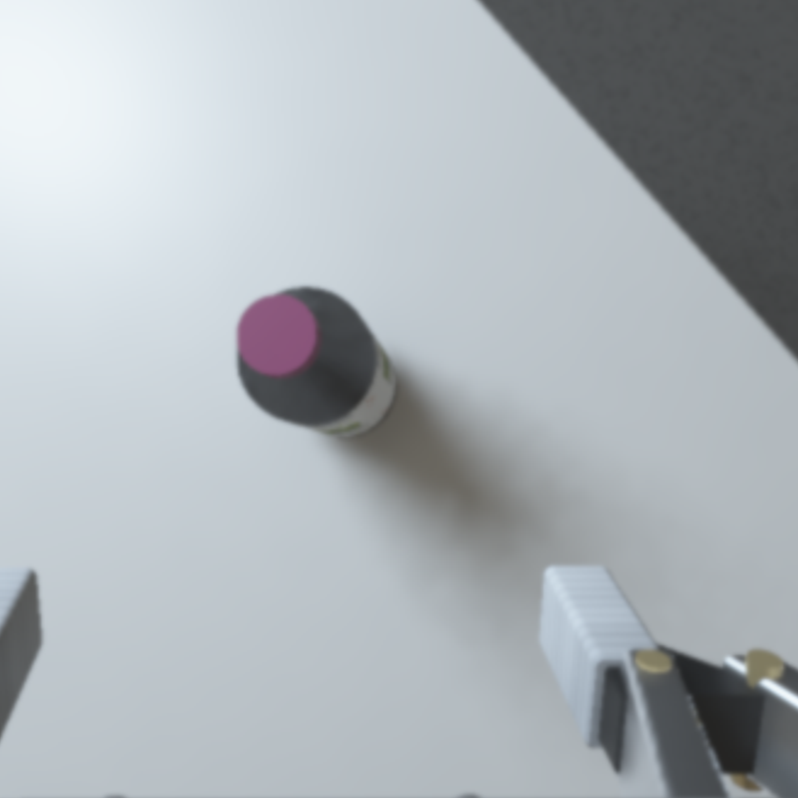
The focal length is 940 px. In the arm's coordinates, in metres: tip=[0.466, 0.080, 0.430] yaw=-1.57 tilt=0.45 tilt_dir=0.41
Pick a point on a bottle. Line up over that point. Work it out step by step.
Bottle: at (328, 374)
Spot straight below the gripper: (417, 519)
Error right in the picture ≈ -0.024 m
Error up in the picture ≈ 0.062 m
Picture right, in the arm's axes = (cos(yaw), sin(yaw)) = (cos(-1.57), sin(-1.57)) = (0.001, -1.000)
Picture up, in the arm's axes = (-sin(yaw), cos(yaw)) = (1.000, 0.001)
Move = error right * picture right + error up * picture up = -0.024 * (0.001, -1.000) + 0.062 * (1.000, 0.001) = (0.062, 0.024) m
Goal = tip + move = (0.466, 0.080) + (0.062, 0.024) = (0.528, 0.104) m
Distance to move = sqrt(0.062^2 + 0.024^2) = 0.066 m
Lined up already (within 0.02 m)? 0.066 >= 0.02, so no
